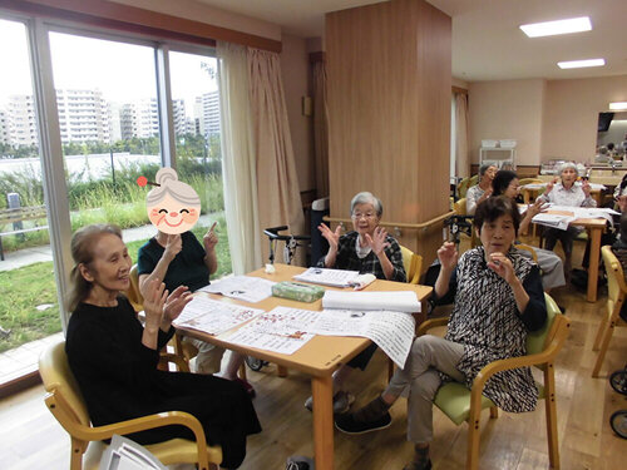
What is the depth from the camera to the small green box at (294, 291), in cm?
221.0
